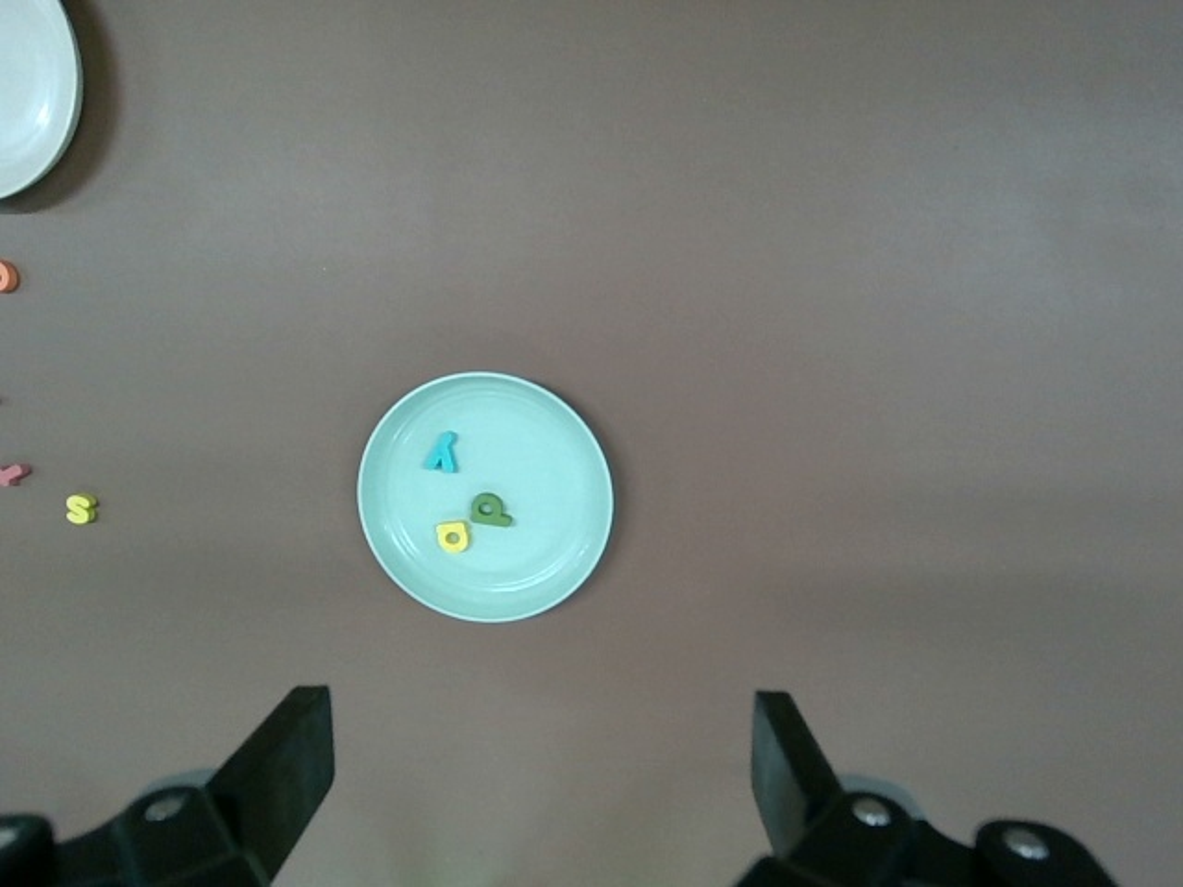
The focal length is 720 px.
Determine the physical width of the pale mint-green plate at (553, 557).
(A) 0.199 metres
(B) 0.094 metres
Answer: A
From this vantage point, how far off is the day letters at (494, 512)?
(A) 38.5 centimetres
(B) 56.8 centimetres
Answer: B
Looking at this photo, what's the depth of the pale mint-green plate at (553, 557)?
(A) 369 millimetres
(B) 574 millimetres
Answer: B
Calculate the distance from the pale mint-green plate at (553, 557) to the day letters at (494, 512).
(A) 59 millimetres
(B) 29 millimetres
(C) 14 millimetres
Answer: A
